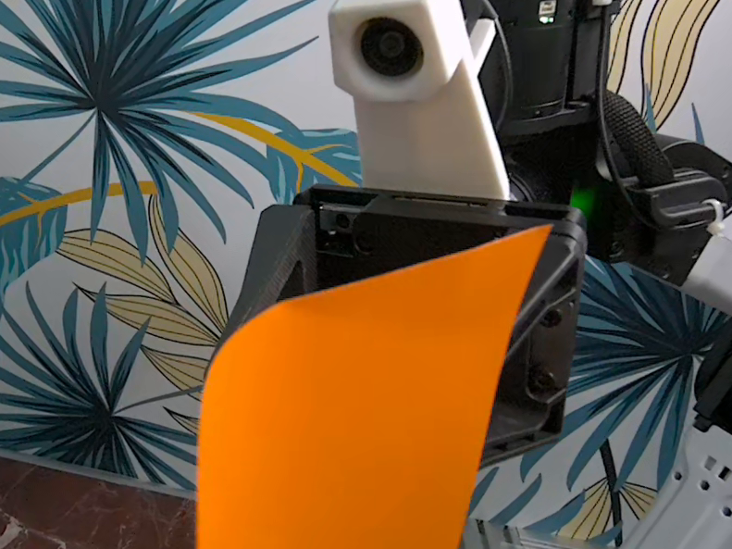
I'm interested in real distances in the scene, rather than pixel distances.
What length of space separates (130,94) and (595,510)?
29.57 inches

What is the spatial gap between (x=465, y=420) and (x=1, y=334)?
82.9cm

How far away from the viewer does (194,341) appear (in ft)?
2.612

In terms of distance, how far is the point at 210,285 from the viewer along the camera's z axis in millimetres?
768

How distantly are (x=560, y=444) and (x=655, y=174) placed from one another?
22.88 inches

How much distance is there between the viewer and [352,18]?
0.183 meters

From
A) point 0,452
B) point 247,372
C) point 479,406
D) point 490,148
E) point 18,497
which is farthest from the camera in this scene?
point 0,452

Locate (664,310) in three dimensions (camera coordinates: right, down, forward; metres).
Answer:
(0.311, 0.035, 0.803)

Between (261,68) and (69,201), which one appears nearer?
(261,68)

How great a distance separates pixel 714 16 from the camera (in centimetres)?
69.5

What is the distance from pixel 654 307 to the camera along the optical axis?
801mm

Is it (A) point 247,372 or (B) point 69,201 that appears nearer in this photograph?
(A) point 247,372

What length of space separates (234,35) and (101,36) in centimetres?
15.7

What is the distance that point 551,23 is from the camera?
277 millimetres

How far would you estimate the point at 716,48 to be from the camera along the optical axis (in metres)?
0.705

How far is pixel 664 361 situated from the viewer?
2.709ft

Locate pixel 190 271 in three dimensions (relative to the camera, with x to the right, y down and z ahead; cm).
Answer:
(-22.4, -0.3, 76.0)

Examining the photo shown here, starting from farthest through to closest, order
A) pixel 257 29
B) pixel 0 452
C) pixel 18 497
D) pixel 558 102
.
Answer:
pixel 0 452, pixel 18 497, pixel 257 29, pixel 558 102

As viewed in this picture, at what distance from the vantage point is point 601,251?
335 millimetres

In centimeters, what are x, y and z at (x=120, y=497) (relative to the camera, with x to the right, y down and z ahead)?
(-31.8, 27.4, 76.6)

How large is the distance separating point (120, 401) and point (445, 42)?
77.0 centimetres

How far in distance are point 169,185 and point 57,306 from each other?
23.3cm

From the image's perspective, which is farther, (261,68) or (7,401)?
(7,401)
